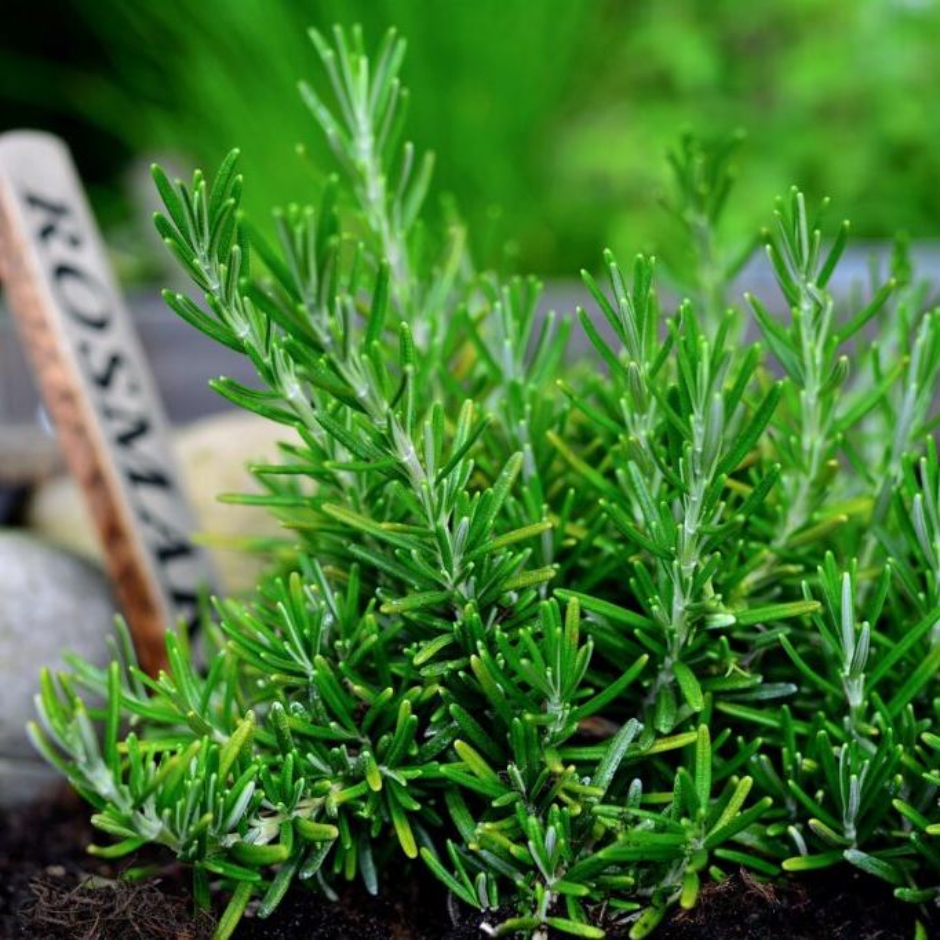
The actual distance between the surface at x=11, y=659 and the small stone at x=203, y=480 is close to 16.1 cm.
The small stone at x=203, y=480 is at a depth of 68.4 cm.
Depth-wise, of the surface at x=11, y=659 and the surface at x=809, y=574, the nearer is the surface at x=809, y=574.
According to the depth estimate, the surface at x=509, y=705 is 41.7 cm from the camera.
